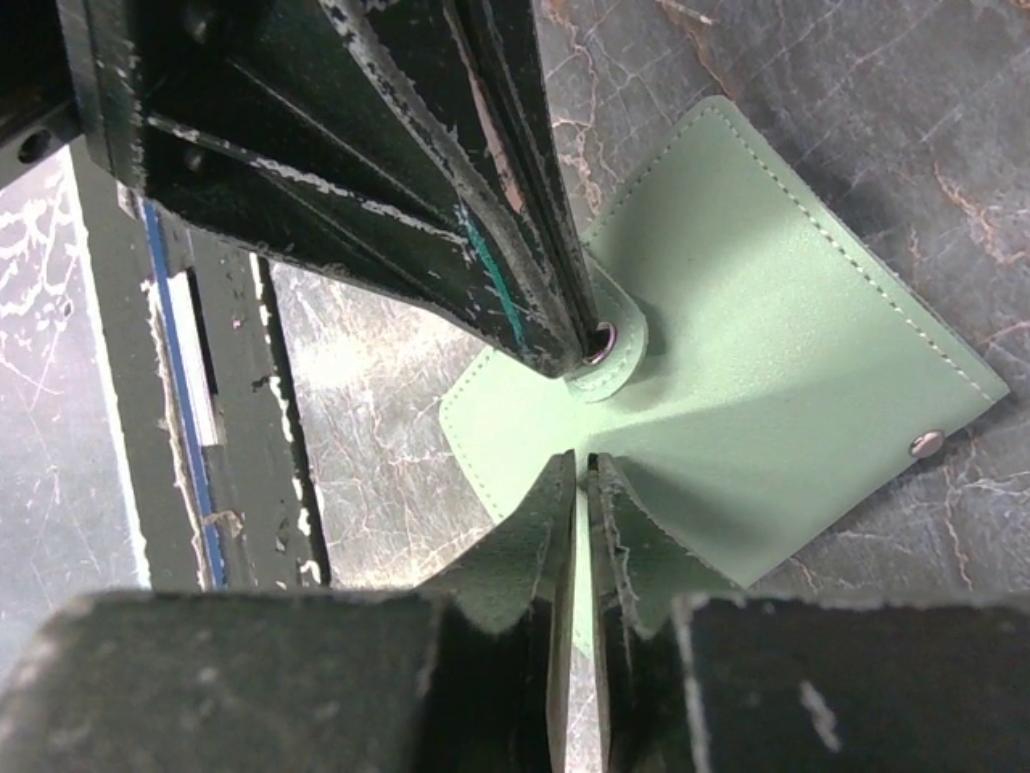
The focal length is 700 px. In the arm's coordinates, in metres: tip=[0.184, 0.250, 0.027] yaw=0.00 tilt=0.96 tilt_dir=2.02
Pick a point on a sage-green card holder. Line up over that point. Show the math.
Sage-green card holder: at (774, 382)
Going straight down, the gripper lands at: (629, 454)
Error right in the image ≈ 0.041 m
Error up in the image ≈ 0.019 m
Image right, in the arm's axes = (cos(yaw), sin(yaw)) = (cos(0.00), sin(0.00)) = (1.000, 0.000)
Image up, in the arm's axes = (-sin(yaw), cos(yaw)) = (0.000, 1.000)
Move = error right * image right + error up * image up = 0.041 * (1.000, 0.000) + 0.019 * (0.000, 1.000) = (0.041, 0.019) m
Goal = tip + move = (0.184, 0.250) + (0.041, 0.019) = (0.225, 0.269) m
Length of the move = sqrt(0.041^2 + 0.019^2) = 0.045 m
Lined up already (within 0.02 m)? 0.045 >= 0.02, so no
